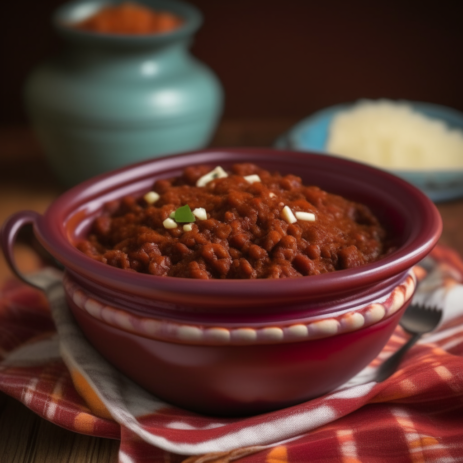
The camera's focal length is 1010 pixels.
Operator: which is bigger between the maroon bowl rim at 238,289 and the diced onion garnish at 211,176
[A] the maroon bowl rim [B] the diced onion garnish
Robot: A
Operator: Figure out whether the diced onion garnish at 211,176 or the maroon bowl rim at 238,289 is nearer the camera.
[A] the maroon bowl rim [B] the diced onion garnish
Robot: A
Operator: Give the 3D distance separating the maroon bowl rim at 238,289 and the fork at 416,328.
[A] 9.0 centimetres [B] 13.4 centimetres
Robot: B
